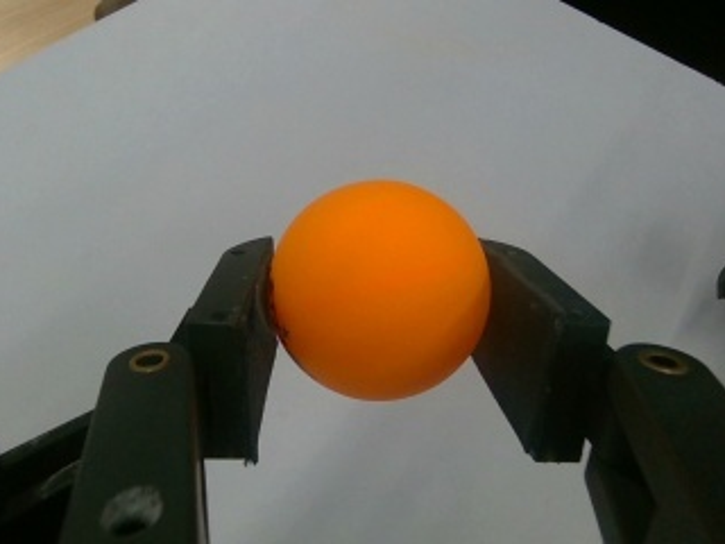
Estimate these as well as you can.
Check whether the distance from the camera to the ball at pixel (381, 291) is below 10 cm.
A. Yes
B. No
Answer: A
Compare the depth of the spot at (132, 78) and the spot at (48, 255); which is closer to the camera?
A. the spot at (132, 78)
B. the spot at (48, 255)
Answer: B
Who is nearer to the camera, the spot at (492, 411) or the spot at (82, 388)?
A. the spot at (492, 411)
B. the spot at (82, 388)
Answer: B
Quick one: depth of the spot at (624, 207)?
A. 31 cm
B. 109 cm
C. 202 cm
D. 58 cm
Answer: A
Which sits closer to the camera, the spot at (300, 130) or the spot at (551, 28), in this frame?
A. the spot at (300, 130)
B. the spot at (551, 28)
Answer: A
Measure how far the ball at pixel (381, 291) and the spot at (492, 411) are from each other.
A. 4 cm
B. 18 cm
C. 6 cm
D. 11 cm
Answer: B
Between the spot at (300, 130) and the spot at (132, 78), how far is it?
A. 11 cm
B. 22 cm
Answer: A
